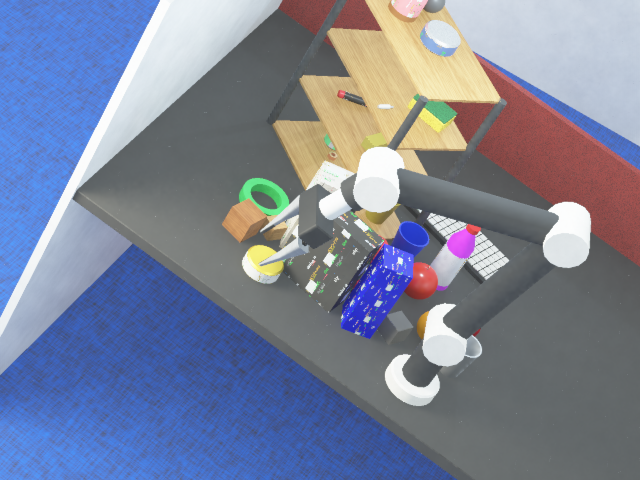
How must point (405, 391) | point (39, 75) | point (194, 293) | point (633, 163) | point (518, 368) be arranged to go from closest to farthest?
point (405, 391) < point (518, 368) < point (194, 293) < point (39, 75) < point (633, 163)

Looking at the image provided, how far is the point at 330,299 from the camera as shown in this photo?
4.001 m

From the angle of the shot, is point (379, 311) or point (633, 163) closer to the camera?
point (379, 311)

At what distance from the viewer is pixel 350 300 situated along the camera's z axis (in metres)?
4.012

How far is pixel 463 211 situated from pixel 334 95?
76.3 centimetres

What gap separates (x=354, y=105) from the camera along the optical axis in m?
4.298

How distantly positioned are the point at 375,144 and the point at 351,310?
1.380ft

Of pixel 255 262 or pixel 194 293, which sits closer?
pixel 255 262

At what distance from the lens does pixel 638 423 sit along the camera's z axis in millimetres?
4224

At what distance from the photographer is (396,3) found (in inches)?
159.45

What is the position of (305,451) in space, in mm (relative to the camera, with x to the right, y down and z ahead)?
(-37, 542, 4817)

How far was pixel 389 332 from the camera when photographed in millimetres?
4024

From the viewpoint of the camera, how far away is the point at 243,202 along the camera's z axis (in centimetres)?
405.1

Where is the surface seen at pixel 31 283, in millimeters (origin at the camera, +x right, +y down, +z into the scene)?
(-637, 96, 4153)

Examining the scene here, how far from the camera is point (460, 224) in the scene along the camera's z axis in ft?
14.451

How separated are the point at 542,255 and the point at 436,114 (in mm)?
555

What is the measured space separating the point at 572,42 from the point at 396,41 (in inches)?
95.75

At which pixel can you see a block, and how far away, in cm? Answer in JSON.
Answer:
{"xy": [244, 220], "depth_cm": 401.7}
